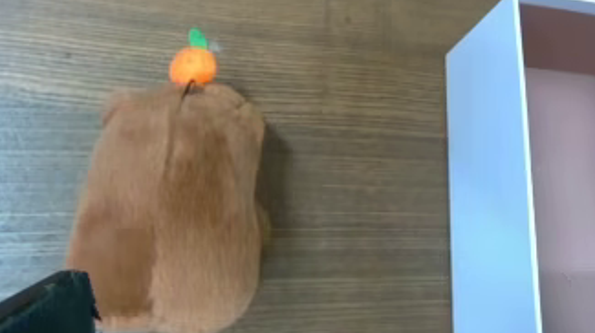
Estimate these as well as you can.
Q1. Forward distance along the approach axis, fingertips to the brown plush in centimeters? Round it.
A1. 10 cm

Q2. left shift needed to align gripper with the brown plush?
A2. yep

